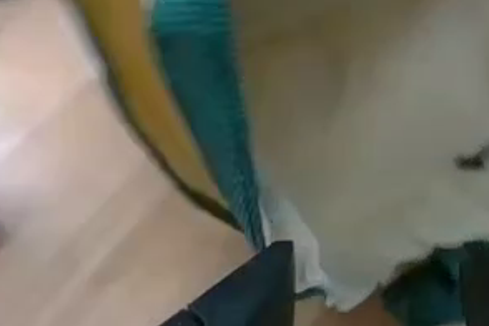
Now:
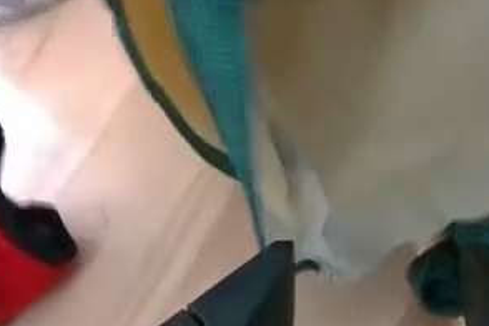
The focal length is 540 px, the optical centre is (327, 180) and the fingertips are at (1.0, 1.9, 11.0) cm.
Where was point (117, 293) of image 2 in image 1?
[23, 282]
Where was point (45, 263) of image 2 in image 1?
out of view
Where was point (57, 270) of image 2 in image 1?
out of view
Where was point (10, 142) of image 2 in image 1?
out of view
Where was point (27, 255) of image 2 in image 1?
out of view
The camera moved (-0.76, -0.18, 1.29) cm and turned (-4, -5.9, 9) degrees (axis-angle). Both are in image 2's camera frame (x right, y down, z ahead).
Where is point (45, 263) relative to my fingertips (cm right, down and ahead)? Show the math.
Same point in image 1: out of view, so can't triangulate
Depth by eye ≈ 17.1 cm
Right of the camera = (x − centre x) × depth / focal length = (45 − 327) × 17.1 / 540 = -8.9 cm
Down from the camera = (y − centre y) × depth / focal length = (263 − 180) × 17.1 / 540 = 2.6 cm
From the fingertips = (right, down, depth) − fingertips = (-8.9, 2.6, 17.1) − (1.0, 1.9, 11.0) = (-9.9, 0.7, 6.1) cm
Between the fingers? no
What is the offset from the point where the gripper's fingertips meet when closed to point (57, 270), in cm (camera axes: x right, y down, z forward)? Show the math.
Same point in image 1: out of view, so can't triangulate
Depth by eye ≈ 17.6 cm
Right of the camera = (x − centre x) × depth / focal length = (57 − 327) × 17.6 / 540 = -8.8 cm
Down from the camera = (y − centre y) × depth / focal length = (270 − 180) × 17.6 / 540 = 2.9 cm
From the fingertips = (right, down, depth) − fingertips = (-8.8, 2.9, 17.6) − (1.0, 1.9, 11.0) = (-9.8, 1.0, 6.6) cm
Between the fingers? no
